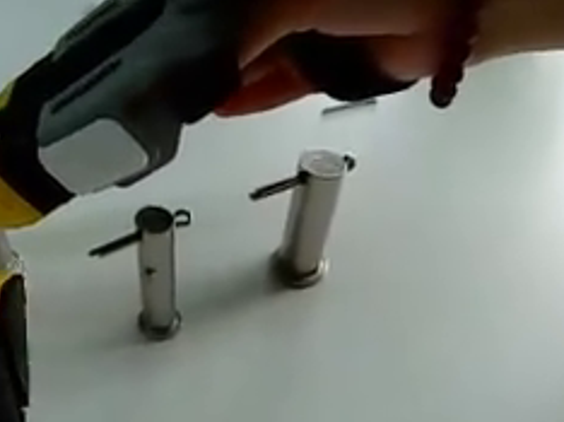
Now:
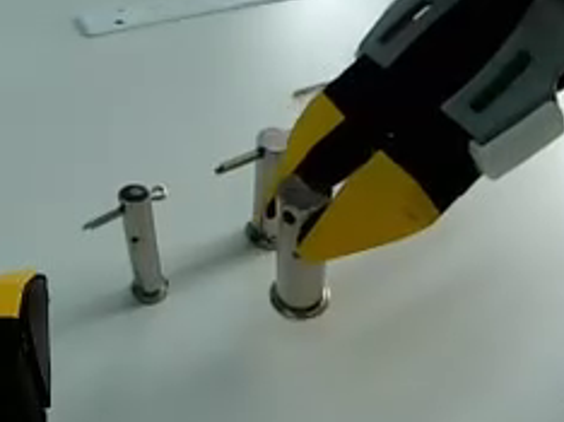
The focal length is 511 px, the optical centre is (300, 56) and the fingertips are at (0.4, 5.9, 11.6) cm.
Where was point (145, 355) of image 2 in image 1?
[153, 387]
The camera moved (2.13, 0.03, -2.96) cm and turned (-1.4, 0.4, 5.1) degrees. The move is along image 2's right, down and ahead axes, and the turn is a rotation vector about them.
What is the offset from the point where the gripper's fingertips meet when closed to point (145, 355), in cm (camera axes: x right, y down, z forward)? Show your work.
In image 1: (153, 387)
Lens distortion: too large to triangulate
Depth: about 18.6 cm
Right of the camera: about -6.7 cm
Down from the camera: about 12.9 cm
From the fingertips = (right, down, depth) - fingertips = (-6.7, 12.9, 18.6) - (0.4, 5.9, 11.6) = (-7.1, 7.0, 7.0) cm
Between the fingers? no
